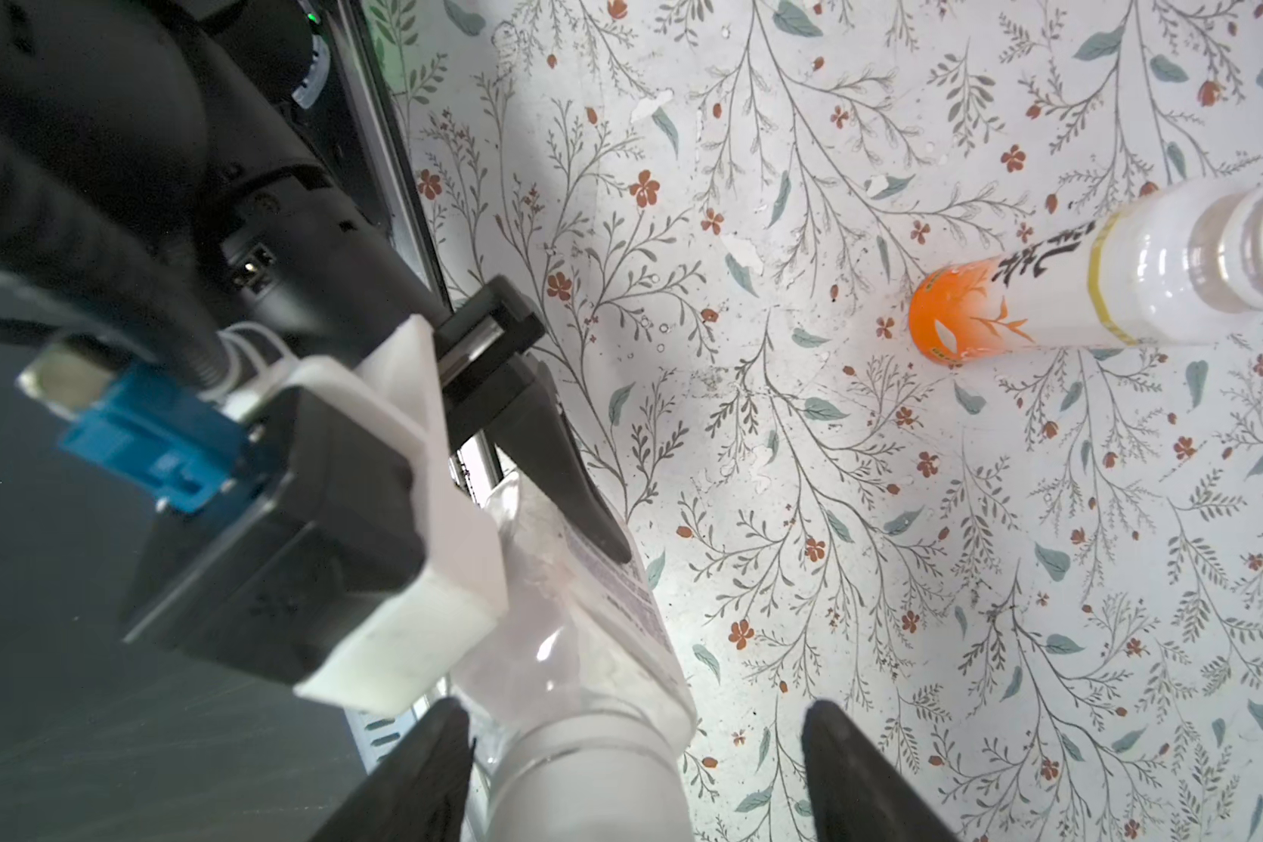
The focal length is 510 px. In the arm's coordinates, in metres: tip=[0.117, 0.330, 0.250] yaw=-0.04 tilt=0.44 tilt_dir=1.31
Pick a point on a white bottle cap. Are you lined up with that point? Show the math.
White bottle cap: at (591, 824)
Spot straight below the gripper: (638, 733)
Error right in the image: about -0.009 m
Error up in the image: about -0.008 m
Image right, in the arm's axes = (cos(yaw), sin(yaw)) = (cos(-0.04), sin(-0.04)) = (0.999, -0.040)
Image up, in the arm's axes = (-sin(yaw), cos(yaw)) = (0.040, 0.999)
Move = error right * image right + error up * image up = -0.009 * (0.999, -0.040) + (-0.008) * (0.040, 0.999) = (-0.009, -0.008) m
New position = tip + move = (0.117, 0.330) + (-0.009, -0.008) = (0.108, 0.322) m
Distance to move = sqrt((-0.009)^2 + (-0.008)^2) = 0.012 m
Lined up (within 0.02 m)? 0.012 < 0.02, so yes
